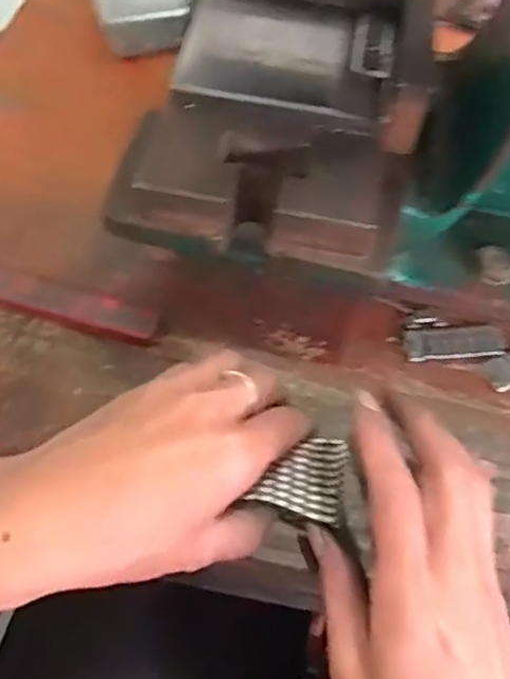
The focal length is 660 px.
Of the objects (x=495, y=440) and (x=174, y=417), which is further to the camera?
(x=495, y=440)

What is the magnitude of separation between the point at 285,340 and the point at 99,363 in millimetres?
99

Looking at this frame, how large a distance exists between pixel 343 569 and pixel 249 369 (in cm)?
9.0

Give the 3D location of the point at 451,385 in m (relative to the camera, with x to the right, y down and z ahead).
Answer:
(0.103, 0.022, 0.347)

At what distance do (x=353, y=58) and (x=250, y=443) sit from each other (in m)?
0.18

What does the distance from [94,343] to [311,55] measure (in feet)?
0.61

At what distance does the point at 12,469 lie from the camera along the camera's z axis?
236mm

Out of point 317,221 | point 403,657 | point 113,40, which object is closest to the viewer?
point 403,657

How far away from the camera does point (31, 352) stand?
0.35m

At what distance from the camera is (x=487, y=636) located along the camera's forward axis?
244mm

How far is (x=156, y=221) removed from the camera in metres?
0.29

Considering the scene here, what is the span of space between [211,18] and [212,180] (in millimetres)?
92

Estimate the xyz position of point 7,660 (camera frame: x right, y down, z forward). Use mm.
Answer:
(-171, 219, 482)

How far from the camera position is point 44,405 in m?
0.34

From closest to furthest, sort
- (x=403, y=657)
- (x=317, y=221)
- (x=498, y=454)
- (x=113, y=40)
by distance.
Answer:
(x=403, y=657), (x=317, y=221), (x=498, y=454), (x=113, y=40)

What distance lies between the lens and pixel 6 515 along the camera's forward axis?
225mm

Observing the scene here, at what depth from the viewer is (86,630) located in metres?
0.49

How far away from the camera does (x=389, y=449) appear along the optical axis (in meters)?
0.25

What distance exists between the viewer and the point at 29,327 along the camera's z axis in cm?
35.8

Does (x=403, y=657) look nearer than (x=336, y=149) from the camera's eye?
Yes

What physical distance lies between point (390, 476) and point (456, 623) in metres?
0.05

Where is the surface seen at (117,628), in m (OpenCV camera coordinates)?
(-0.098, 0.203, 0.492)

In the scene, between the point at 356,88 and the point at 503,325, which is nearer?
the point at 356,88
